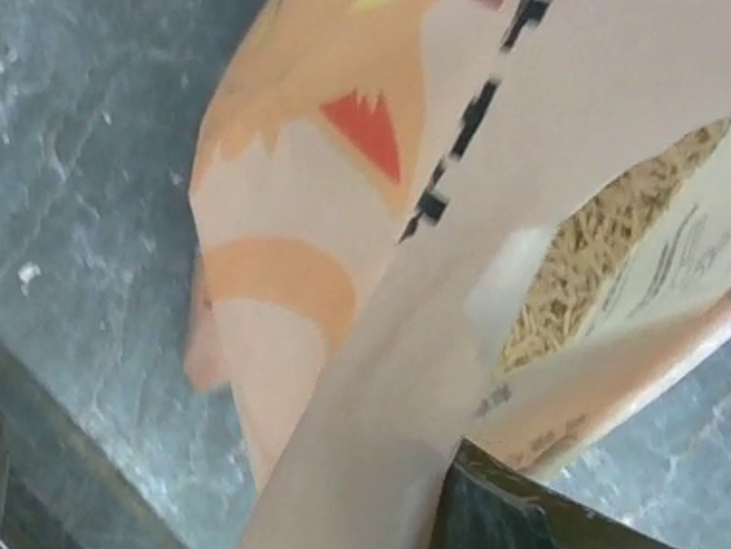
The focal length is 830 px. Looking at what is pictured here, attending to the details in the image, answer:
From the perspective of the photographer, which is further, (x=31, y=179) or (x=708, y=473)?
(x=708, y=473)

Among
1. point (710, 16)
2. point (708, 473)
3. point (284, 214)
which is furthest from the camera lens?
point (708, 473)

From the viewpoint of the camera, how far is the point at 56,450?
0.29 m

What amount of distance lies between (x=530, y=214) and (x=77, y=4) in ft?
0.76

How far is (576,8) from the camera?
111 millimetres

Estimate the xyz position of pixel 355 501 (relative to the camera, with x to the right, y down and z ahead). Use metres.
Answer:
(-0.002, 0.034, 0.123)

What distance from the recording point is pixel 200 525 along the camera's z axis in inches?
12.02

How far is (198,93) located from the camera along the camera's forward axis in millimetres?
294

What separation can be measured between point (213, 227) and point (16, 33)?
14.7 centimetres

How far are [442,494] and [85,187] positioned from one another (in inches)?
8.43

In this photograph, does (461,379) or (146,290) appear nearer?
(461,379)

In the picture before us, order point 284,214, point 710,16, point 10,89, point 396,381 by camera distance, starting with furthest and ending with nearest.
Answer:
point 10,89 > point 284,214 > point 396,381 > point 710,16

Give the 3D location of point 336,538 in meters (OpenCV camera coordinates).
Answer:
(-0.005, 0.040, 0.124)

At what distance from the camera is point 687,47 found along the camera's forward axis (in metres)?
0.10

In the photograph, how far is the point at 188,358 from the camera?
297 millimetres

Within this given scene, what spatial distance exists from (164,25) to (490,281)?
0.709 ft

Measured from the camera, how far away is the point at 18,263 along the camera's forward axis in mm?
288

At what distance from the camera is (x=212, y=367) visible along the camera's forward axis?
0.976 ft

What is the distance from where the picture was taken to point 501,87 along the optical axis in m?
0.12

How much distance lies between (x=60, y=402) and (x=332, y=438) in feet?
0.66

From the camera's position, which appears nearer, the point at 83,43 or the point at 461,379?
the point at 461,379

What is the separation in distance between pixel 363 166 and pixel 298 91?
1.07 inches

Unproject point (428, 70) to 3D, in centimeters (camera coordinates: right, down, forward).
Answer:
(1.0, -3.7, 15.6)
